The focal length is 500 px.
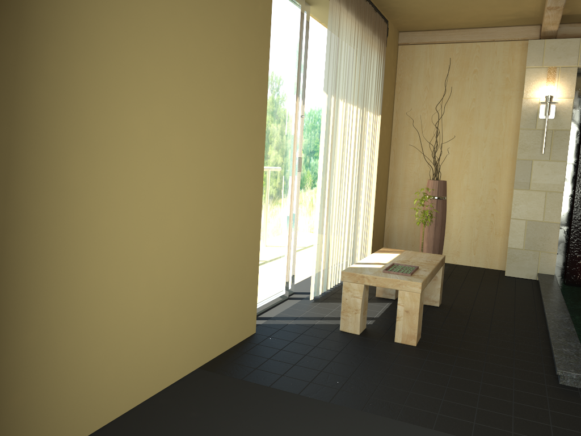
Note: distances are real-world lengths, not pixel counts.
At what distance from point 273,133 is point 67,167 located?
1951mm

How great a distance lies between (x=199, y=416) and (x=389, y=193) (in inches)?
173

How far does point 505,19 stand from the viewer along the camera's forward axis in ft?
17.0

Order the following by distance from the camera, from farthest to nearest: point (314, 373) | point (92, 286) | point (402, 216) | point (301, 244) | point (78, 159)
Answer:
point (301, 244), point (402, 216), point (314, 373), point (92, 286), point (78, 159)

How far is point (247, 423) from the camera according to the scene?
2.10m

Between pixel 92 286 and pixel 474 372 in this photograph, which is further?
pixel 474 372

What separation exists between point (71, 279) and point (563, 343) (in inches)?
111

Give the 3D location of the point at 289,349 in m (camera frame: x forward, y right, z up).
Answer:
(2.93, -0.01, -0.81)

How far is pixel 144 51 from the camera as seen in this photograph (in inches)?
80.0

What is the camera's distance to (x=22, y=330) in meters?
1.64

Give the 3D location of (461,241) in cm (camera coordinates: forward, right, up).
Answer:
(579, 197, -36)

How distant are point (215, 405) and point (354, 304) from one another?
50.6 inches

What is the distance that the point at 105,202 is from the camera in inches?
75.3

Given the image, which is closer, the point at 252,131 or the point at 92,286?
the point at 92,286

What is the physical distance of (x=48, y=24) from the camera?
1.62m

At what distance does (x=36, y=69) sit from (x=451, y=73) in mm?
5004

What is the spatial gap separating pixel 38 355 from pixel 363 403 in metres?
1.41

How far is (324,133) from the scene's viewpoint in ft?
12.6

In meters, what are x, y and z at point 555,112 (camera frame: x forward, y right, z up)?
(5.02, 2.64, 0.98)

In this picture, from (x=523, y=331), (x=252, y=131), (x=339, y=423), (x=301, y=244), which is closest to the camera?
(x=339, y=423)

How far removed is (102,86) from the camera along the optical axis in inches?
72.7

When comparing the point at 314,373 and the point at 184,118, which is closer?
the point at 184,118

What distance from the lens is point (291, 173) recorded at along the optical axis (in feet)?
12.7
